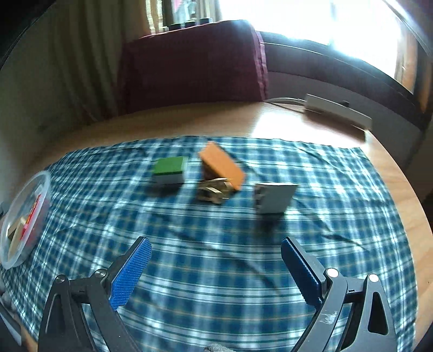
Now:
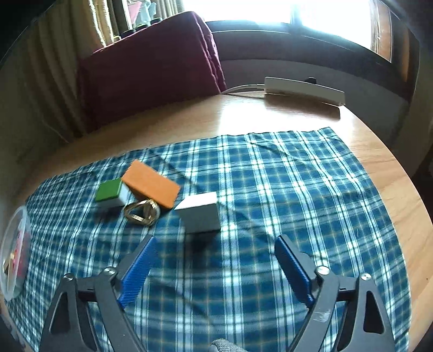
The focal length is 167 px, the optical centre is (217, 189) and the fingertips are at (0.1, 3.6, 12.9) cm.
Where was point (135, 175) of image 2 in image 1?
[211, 155]
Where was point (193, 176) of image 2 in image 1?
[256, 167]
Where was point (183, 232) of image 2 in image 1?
[254, 212]
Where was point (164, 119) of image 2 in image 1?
[211, 114]
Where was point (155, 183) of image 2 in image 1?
[228, 167]
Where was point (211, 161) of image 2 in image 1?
[269, 158]
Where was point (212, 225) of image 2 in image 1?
[282, 208]
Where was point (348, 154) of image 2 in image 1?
[373, 171]
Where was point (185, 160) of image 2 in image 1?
[245, 153]
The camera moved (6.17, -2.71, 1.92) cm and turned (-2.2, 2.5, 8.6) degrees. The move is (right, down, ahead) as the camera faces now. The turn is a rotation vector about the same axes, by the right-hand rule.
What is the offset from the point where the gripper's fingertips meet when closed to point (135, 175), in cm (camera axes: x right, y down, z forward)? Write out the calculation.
Match in image 1: (211, 155)
Lens distortion: too large to triangulate
Depth by eye ≈ 15.1 cm
Right of the camera ≈ -8.2 cm
Down from the camera ≈ -1.4 cm
Offset = (right, down, depth) - fingertips = (-8.2, -1.4, 15.1) - (0.1, 3.6, 12.9) = (-8.3, -5.0, 2.2) cm
Would the fingertips close on that exact spot? no
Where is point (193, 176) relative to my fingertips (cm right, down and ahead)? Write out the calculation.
Match in image 1: (256, 167)
Lens distortion: small
Without the rotation = (256, 167) rotated by (2.2, -2.5, -8.6) degrees = (244, 156)
Shift in x = 244 - 193 = 51 px
Pixels from centre = 244 - 217 = 27 px
Depth = (focal length * move right - pixels from centre * move ahead) / shift = (167 * 6.17 - 27 * 1.92) / 51 = (1030.39 - 51.84) / 51 = 978.55 / 51 = 19.2 cm
Right of the camera = (x - centre x) * depth / focal length = (193 - 217) * 19.2 / 167 = -2.8 cm
Down from the camera = (y - centre y) * depth / focal length = (176 - 189) * 19.2 / 167 = -1.5 cm
Offset = (right, down, depth) - fingertips = (-2.8, -1.5, 19.2) - (0.1, 3.6, 12.9) = (-2.9, -5.1, 6.3) cm
Would the fingertips close on that exact spot? no
